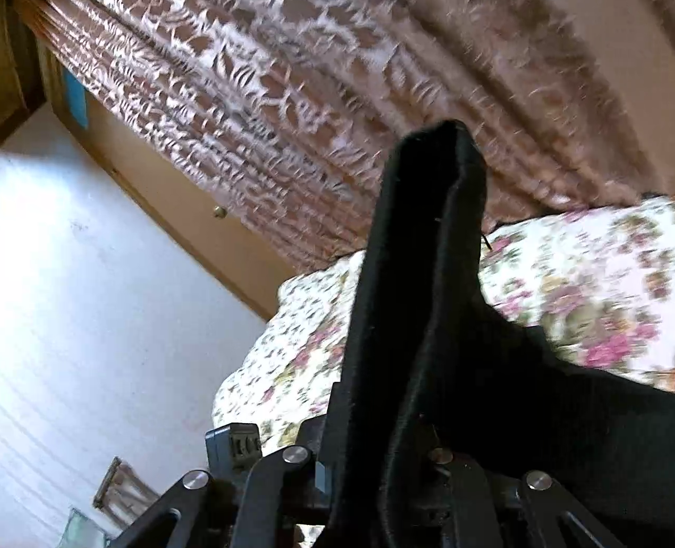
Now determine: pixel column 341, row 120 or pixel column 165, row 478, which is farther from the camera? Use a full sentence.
When pixel column 341, row 120 and pixel column 165, row 478 are compared by camera distance, the farther is pixel column 165, row 478.
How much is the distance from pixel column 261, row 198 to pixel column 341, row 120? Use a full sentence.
The actual distance between pixel column 261, row 198 and pixel column 341, row 120 is close to 0.364 meters.
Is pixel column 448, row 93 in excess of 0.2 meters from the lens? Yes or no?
Yes
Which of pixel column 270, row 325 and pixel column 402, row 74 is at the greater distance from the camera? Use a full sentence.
Given pixel column 270, row 325 and pixel column 402, row 74, the farther one from the lens is pixel column 270, row 325.
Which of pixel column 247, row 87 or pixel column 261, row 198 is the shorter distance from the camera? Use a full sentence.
Of pixel column 247, row 87 and pixel column 261, row 198, nearest the camera position is pixel column 247, row 87.
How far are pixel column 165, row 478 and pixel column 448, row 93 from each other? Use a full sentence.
The actual distance between pixel column 165, row 478 and pixel column 448, row 93 is close to 2.017 meters.
